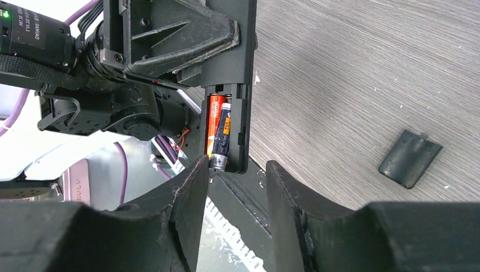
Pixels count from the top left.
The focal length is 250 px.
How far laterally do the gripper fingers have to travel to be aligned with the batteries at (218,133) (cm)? 1.1 cm left, roughly.
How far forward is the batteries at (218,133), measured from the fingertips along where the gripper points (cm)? Estimated 1.7 cm.
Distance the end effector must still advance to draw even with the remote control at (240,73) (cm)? That'd be 4.2 cm.
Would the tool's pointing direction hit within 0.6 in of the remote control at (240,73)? no
